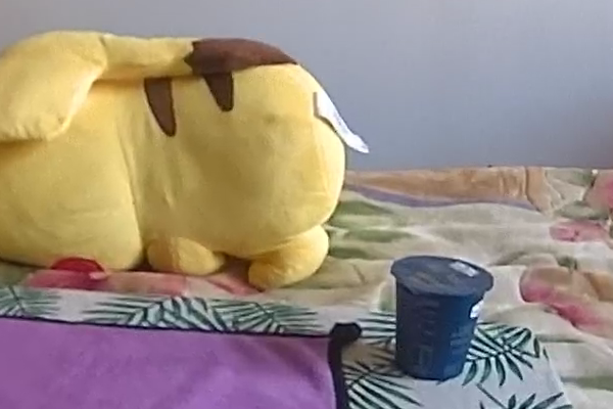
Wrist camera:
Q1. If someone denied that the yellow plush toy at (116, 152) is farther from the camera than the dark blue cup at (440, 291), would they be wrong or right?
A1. wrong

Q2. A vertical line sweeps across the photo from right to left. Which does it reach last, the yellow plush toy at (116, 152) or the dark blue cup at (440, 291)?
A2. the yellow plush toy

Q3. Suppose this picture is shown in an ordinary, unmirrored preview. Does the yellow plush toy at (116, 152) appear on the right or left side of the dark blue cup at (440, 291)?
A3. left

